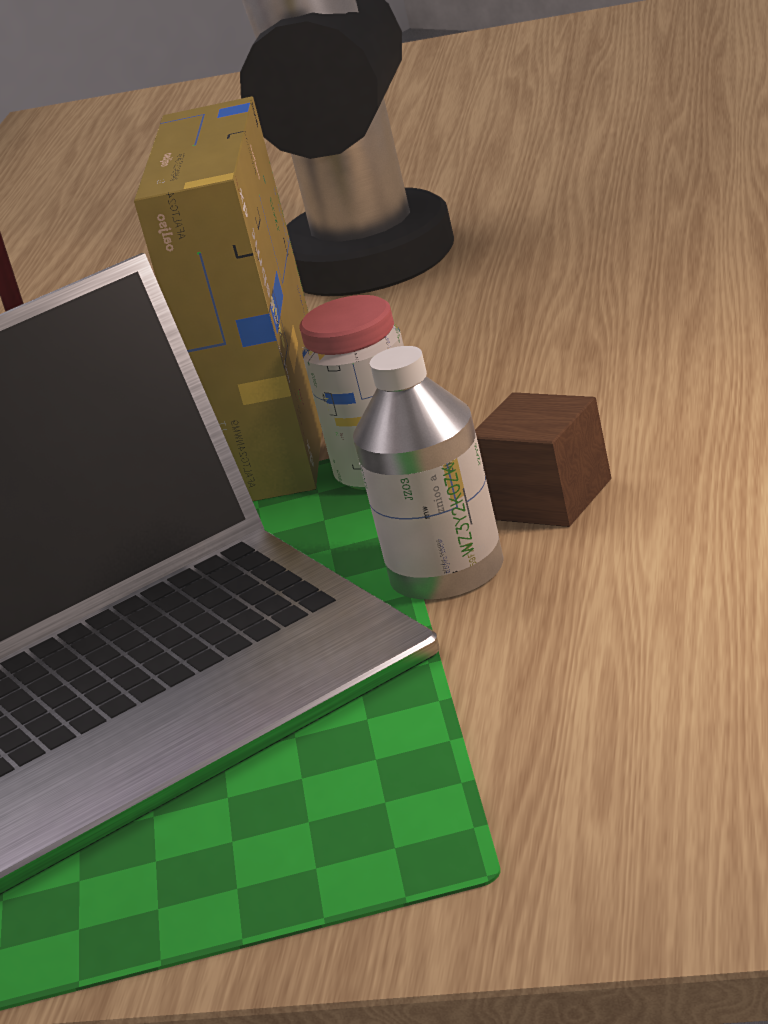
> Find the real distance, not the image one, between the cube at pixel x=543, y=457 and point x=187, y=645. I need it in m. Just the number.
0.2
> Tell me the distance from the viewpoint to the cube at pixel x=543, y=457. I need it in m. Just the number.
1.3
> Is the bottle at pixel x=425, y=482 at less than 0.7 m from the camera? Return a boolean.
False
> From the box at pixel x=234, y=288, how far is the bottle at pixel x=425, y=482? I need it in m. Just the number.
0.2
> Report the depth value at the box at pixel x=234, y=288. I need it in m. Just the number.
1.4
